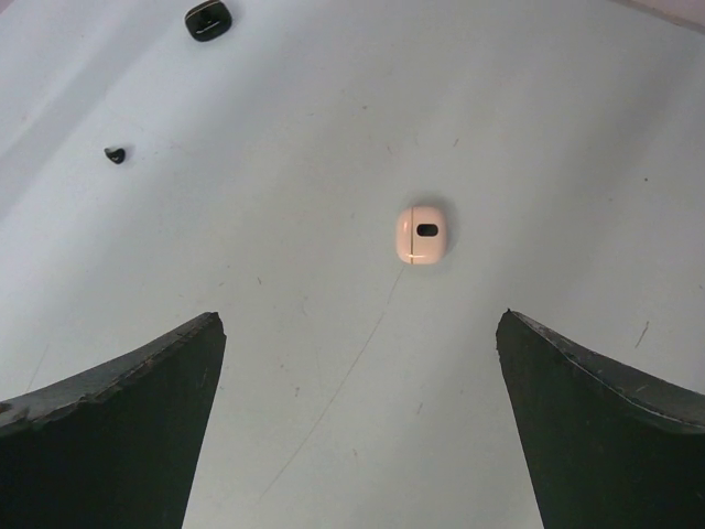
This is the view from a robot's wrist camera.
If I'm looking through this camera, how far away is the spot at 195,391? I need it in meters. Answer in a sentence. The distance from the camera to the spot at 195,391 is 0.124 meters.
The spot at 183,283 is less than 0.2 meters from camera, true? No.
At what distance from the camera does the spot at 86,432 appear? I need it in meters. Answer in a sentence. Looking through the camera, the spot at 86,432 is about 0.076 meters away.
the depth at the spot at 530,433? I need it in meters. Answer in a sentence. The z-distance from the camera to the spot at 530,433 is 0.121 meters.
